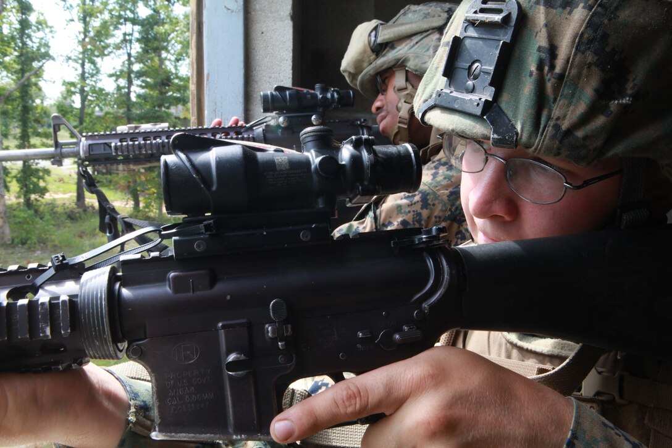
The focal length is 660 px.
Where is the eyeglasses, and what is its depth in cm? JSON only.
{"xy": [517, 172], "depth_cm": 51.2}
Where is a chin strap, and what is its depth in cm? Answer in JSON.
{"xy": [403, 105], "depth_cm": 104.8}
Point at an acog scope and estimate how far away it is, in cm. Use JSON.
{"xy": [305, 99], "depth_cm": 106.6}
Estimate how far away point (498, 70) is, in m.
0.484
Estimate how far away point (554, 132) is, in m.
0.469
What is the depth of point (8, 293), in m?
0.453
